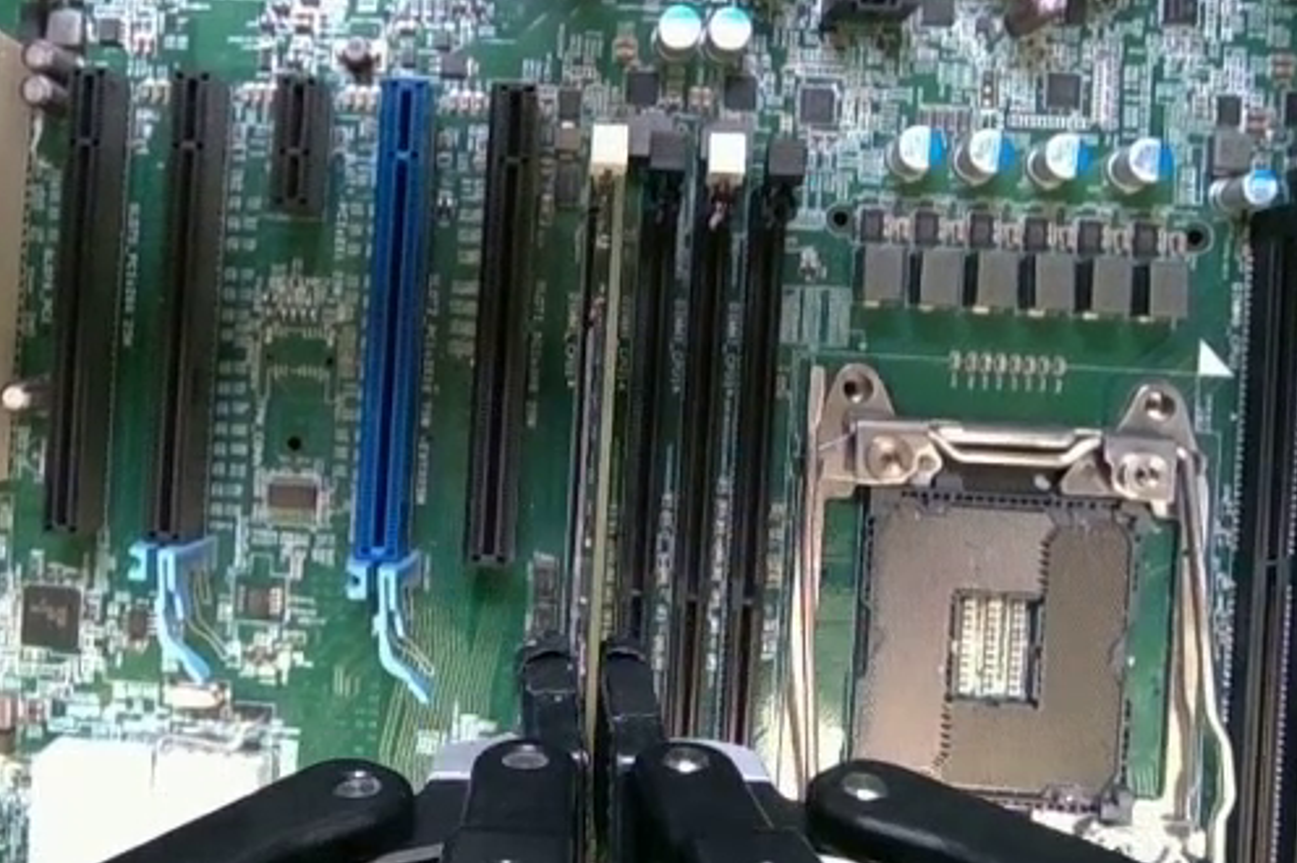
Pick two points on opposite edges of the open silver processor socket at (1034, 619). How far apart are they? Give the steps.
Actual size ~ 7.9 cm
Opposite edges: (788, 604), (1208, 630)
Size in the image = sqrt((1208 - 788)**2 + (630 - 604)**2) = 421 px
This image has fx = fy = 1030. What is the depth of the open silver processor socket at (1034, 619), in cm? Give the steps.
Distance = focal length * actual size / size in the image = 1030 * 7.9 / 421 = 19.3 cm
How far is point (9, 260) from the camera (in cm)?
20.2
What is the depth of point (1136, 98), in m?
0.196
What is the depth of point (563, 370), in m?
0.201
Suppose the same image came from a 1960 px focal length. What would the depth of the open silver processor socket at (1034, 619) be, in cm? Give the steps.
Distance = focal length * actual size / size in the image = 1960 * 7.9 / 421 = 36.8 cm
